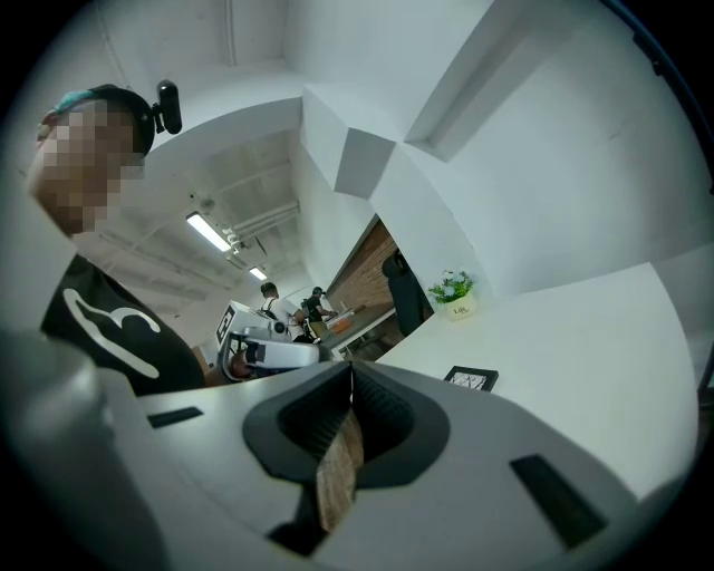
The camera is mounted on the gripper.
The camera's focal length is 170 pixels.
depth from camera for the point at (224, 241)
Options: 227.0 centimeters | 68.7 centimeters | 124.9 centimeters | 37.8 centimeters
227.0 centimeters
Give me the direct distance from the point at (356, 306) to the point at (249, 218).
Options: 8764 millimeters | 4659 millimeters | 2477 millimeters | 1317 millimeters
2477 millimeters
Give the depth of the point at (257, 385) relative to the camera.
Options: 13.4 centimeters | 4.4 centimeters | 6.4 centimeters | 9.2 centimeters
6.4 centimeters
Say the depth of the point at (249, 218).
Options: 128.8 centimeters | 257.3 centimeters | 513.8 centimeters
257.3 centimeters
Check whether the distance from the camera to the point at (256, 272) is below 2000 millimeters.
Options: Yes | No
No
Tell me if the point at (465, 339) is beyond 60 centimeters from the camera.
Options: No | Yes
No
